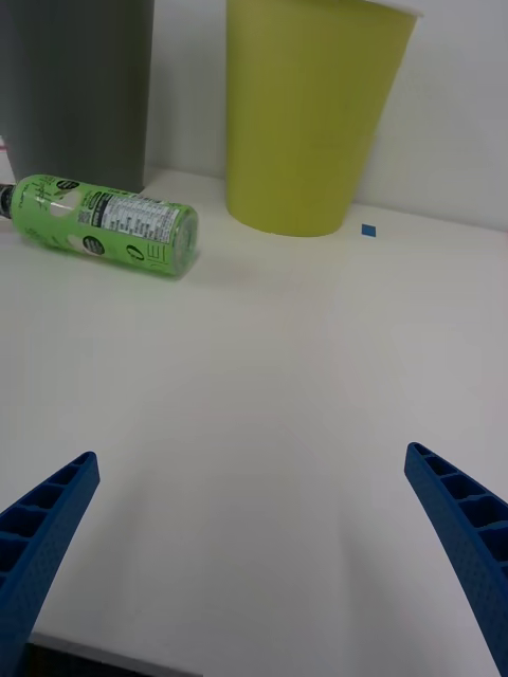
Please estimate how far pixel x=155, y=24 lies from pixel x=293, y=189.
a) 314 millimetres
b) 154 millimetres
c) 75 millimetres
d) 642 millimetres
a)
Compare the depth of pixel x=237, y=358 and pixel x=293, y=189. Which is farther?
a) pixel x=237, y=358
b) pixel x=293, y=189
b)
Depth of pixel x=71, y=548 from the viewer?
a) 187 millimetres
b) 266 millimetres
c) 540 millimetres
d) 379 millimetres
a)
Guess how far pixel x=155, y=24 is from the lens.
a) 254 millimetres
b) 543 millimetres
b)
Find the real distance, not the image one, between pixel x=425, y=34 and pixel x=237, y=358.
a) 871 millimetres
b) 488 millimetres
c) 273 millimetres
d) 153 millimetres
b)
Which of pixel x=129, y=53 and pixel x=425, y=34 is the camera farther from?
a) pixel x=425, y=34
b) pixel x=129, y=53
a)
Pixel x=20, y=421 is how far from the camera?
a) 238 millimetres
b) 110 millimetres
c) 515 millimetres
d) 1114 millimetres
a)
